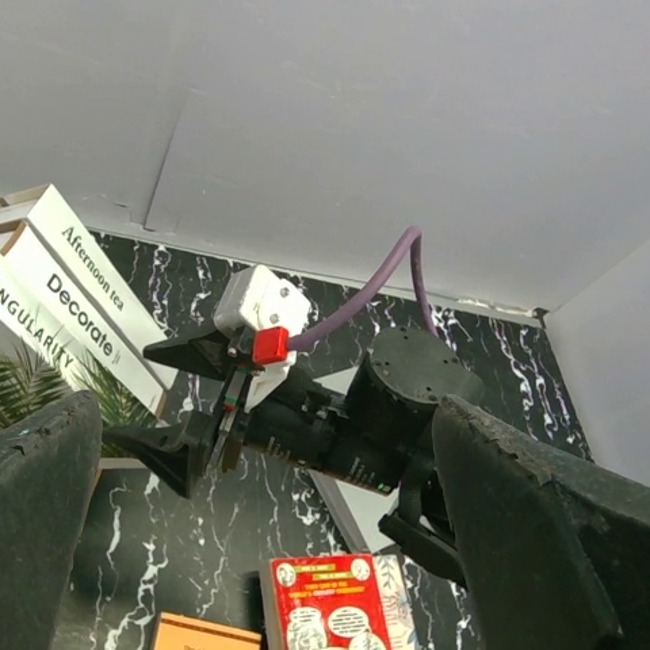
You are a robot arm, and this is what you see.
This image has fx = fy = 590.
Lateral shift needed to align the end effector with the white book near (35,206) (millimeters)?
Just about 179 millimeters left.
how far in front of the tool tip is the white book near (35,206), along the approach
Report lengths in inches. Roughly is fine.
Still 11 inches.
